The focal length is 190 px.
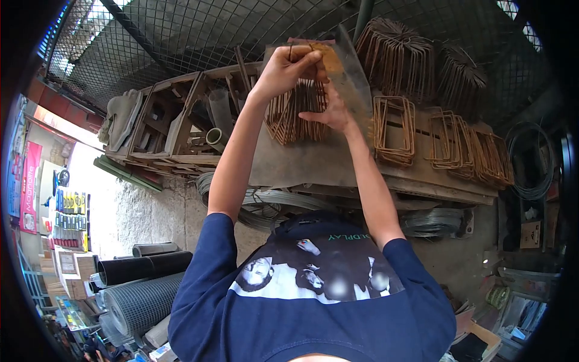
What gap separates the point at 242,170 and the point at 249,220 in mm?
1021

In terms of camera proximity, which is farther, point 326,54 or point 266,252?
point 326,54

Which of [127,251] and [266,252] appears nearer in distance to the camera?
[266,252]

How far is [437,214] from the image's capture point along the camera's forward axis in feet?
2.18

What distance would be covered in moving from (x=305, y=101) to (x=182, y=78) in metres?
1.09

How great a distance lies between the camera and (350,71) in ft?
1.80

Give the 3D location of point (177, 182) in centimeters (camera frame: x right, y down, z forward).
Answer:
(-122.6, 2.7, 173.1)

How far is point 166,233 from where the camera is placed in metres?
1.65

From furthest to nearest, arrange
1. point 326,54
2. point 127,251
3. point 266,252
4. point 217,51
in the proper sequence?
point 127,251 → point 217,51 → point 326,54 → point 266,252

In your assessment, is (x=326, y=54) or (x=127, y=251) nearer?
(x=326, y=54)

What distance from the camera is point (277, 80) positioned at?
253 millimetres

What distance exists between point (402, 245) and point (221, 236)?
1.042 ft

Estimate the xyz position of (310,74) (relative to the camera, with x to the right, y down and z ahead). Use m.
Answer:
(0.034, -0.183, 0.283)

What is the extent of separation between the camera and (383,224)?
0.34 meters

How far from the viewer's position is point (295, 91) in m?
0.33

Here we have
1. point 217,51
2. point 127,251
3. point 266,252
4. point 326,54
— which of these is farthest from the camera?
point 127,251

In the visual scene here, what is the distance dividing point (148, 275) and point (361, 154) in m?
1.62

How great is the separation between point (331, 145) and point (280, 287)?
0.40m

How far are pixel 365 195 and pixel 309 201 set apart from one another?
560 millimetres

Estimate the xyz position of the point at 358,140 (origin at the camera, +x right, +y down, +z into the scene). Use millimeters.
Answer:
(143, -86, 374)

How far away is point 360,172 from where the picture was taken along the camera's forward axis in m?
0.39

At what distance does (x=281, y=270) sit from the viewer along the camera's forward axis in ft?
0.82

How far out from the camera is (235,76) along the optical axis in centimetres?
95.6
